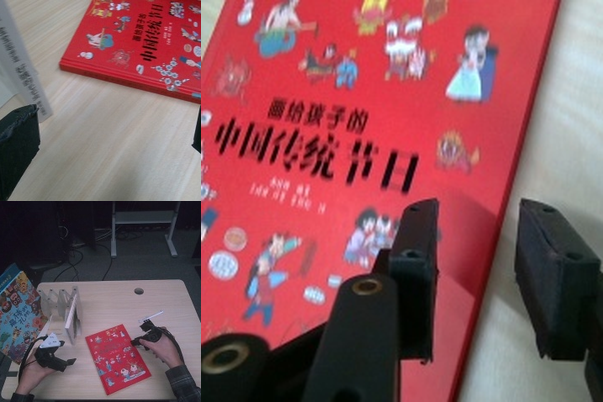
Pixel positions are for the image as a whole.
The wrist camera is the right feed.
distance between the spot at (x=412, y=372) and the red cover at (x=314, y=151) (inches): 3.8
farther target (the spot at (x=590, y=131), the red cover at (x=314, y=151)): red cover at (x=314, y=151)
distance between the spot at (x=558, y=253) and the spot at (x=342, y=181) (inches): 3.9
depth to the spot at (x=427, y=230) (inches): 3.2
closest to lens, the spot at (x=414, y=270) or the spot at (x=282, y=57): spot at (x=414, y=270)
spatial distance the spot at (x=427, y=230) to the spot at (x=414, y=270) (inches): 0.5
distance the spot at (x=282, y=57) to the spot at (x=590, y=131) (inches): 5.6
